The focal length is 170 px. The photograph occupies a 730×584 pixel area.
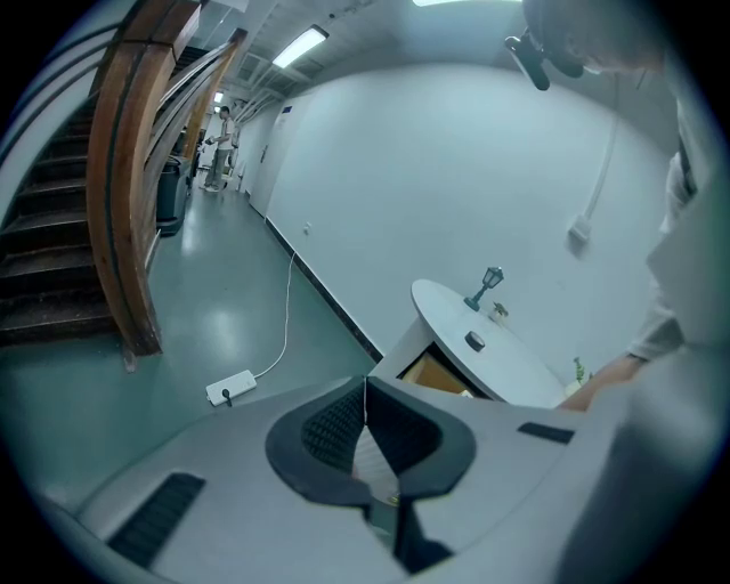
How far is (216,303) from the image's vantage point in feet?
3.061

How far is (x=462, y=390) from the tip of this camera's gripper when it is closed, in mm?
453

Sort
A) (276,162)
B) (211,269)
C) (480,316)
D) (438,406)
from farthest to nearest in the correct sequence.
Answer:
(276,162)
(211,269)
(480,316)
(438,406)

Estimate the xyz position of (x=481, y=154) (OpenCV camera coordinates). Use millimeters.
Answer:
(617, -722, 661)

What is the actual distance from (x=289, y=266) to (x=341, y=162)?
113.0 centimetres

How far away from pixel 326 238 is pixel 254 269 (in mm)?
719

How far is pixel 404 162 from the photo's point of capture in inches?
37.22

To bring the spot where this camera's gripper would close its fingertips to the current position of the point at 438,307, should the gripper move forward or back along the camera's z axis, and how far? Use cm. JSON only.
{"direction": "forward", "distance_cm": 33.8}

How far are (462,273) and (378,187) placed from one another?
79.9cm

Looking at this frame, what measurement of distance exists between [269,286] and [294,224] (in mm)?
877

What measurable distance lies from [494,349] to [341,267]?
117.8 cm

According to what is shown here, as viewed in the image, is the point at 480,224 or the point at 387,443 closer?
the point at 387,443

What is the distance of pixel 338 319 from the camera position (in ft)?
4.622

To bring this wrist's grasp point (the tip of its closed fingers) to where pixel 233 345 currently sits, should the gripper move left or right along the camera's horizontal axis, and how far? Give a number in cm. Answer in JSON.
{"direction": "left", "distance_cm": 73.8}

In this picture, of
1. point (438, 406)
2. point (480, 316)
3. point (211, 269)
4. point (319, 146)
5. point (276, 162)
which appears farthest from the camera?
point (276, 162)

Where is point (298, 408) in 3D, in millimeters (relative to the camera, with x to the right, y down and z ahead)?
(-30, 53, 65)

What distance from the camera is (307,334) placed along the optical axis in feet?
3.705

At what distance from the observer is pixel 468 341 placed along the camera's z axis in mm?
347

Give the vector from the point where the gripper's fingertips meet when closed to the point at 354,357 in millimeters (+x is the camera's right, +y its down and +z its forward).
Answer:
(-83, 411, 1045)

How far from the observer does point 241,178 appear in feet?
10.394

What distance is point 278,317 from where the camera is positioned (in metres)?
1.127

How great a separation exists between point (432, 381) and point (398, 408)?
469 mm

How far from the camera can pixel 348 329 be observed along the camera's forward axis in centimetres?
136.8

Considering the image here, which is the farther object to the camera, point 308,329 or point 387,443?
point 308,329

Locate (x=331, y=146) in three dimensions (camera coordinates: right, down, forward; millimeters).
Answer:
(-324, -1402, 1364)

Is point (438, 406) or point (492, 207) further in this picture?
point (492, 207)

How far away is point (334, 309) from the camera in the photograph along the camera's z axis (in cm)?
146.1
